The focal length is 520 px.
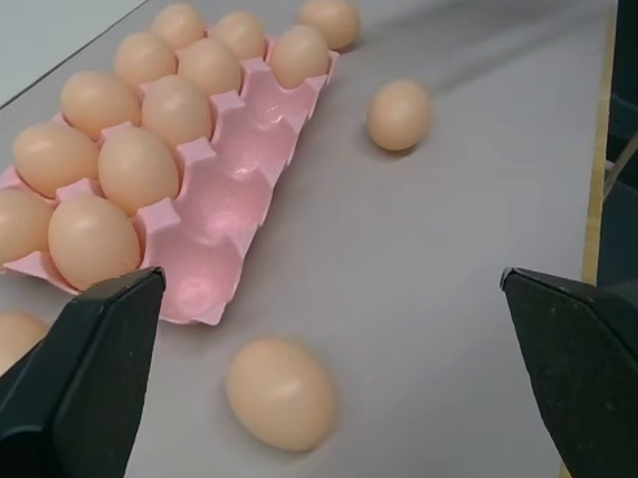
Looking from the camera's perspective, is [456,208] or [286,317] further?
[456,208]

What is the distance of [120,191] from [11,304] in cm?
7.5

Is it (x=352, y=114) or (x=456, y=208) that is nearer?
(x=456, y=208)

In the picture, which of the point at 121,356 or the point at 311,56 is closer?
the point at 121,356

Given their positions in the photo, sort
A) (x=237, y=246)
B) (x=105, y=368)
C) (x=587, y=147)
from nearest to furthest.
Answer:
(x=105, y=368) → (x=237, y=246) → (x=587, y=147)

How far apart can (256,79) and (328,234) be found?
0.112 metres

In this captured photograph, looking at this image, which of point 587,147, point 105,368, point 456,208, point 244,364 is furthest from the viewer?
point 587,147

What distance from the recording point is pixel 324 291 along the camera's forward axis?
251 mm

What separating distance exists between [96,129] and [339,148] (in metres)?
0.144

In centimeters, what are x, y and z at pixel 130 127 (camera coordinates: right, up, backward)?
(-9.4, 5.6, -25.1)

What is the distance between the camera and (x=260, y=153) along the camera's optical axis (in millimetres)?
292

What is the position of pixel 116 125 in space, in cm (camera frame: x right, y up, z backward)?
(-11.1, 6.2, -27.4)

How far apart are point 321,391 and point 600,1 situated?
475mm

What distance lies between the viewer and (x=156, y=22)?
0.337 m

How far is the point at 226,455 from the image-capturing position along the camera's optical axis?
19.5cm

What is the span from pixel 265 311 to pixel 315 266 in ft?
0.121

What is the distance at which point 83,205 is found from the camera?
0.719 ft

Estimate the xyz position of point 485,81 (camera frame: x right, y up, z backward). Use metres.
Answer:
(0.120, 0.115, -0.382)

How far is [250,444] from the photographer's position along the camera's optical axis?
0.650ft

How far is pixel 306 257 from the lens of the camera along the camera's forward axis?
0.265 m

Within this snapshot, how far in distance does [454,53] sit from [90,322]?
39.1cm

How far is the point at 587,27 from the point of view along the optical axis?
448 mm

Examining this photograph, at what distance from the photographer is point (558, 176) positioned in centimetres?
32.2
